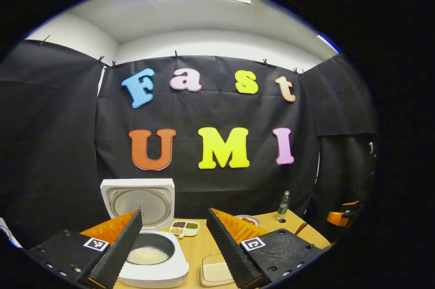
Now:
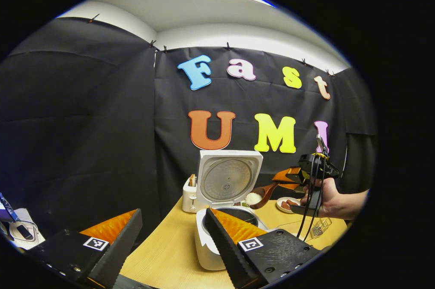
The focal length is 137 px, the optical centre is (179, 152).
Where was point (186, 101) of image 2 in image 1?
[127, 120]
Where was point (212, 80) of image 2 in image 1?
[154, 95]
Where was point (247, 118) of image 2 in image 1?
[190, 134]
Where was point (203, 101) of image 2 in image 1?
[143, 119]
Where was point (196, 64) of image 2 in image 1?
[140, 79]
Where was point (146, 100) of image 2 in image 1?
[88, 121]
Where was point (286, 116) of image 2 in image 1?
[237, 126]
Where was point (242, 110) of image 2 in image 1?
[184, 125]
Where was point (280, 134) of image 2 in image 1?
[229, 147]
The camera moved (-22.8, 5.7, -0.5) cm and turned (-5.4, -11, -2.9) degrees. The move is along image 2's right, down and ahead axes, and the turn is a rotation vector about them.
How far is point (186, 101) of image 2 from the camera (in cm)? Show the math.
In image 1: (127, 120)
Lens distortion: too large to triangulate
Estimated depth: about 91.1 cm
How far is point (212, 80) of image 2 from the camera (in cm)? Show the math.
In image 1: (154, 95)
Lens distortion: too large to triangulate
Estimated depth: about 84.2 cm
